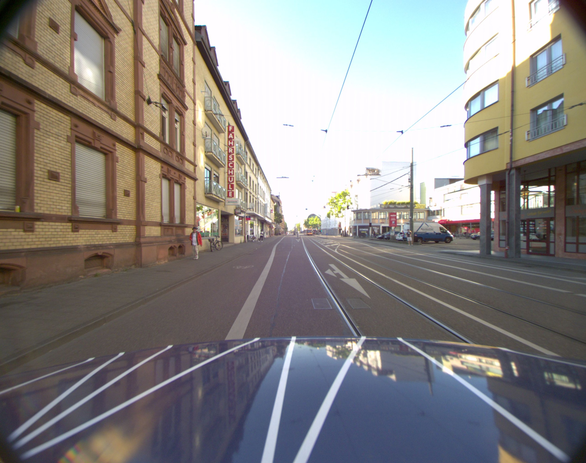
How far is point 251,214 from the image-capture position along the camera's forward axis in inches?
1154

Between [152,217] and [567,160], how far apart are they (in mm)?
19831

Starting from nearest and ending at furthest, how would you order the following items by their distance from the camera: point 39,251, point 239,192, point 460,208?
point 39,251, point 239,192, point 460,208

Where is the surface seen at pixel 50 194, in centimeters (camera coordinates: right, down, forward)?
(-598, -96, 506)

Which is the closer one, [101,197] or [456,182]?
[101,197]

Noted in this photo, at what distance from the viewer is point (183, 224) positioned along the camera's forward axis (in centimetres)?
1105

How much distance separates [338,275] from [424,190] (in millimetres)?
53977

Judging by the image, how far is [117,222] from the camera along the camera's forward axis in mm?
7050

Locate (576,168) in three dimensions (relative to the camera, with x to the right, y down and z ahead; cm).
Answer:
(1471, -337, 1072)

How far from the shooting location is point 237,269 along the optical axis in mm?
9441

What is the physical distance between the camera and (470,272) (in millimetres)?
8070

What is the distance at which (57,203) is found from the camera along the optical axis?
521cm

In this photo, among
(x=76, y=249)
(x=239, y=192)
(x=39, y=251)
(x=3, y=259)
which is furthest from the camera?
(x=239, y=192)

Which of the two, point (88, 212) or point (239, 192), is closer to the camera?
point (88, 212)

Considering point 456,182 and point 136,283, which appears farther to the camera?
point 456,182

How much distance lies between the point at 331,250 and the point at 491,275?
10.6 meters

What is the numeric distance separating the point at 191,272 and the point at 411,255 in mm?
13229

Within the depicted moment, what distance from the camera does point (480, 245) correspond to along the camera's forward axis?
43.4ft

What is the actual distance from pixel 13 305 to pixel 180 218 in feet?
23.7

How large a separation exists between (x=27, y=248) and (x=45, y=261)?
1.38ft

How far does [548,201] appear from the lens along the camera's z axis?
39.1 feet

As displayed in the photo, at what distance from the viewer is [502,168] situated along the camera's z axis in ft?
38.4

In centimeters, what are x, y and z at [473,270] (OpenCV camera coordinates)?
(746, 154, 858)
